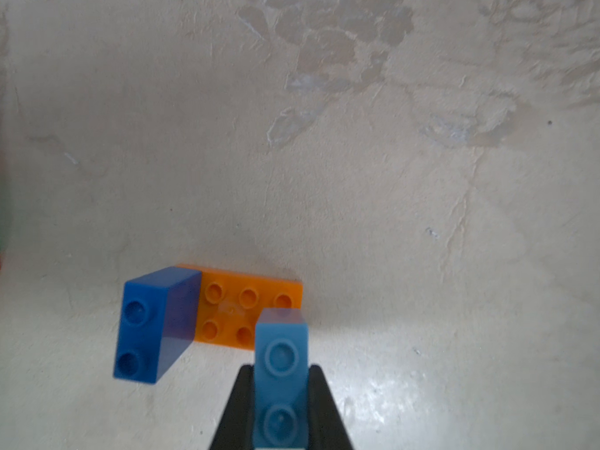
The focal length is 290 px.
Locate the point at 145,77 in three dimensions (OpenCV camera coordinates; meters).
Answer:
(-0.080, -0.072, 0.146)

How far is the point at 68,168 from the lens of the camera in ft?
0.48

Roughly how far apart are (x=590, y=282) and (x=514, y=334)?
0.133 ft

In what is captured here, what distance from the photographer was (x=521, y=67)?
144 millimetres

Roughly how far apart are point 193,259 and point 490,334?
0.477 feet

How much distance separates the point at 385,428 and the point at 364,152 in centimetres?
12.3

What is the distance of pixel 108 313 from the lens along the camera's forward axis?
14.5cm

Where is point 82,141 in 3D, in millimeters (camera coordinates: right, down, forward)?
(-113, -41, 146)

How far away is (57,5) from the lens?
14.7 centimetres

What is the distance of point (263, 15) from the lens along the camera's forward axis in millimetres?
146

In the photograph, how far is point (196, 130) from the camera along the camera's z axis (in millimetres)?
145

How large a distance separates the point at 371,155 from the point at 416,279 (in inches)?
2.36

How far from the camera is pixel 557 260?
143 millimetres

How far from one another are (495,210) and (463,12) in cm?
9.1

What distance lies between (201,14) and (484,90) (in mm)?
145

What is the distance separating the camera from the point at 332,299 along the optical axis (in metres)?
0.14

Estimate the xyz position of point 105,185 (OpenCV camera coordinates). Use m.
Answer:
(-0.101, -0.019, 0.146)

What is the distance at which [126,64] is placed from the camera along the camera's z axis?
0.480 ft
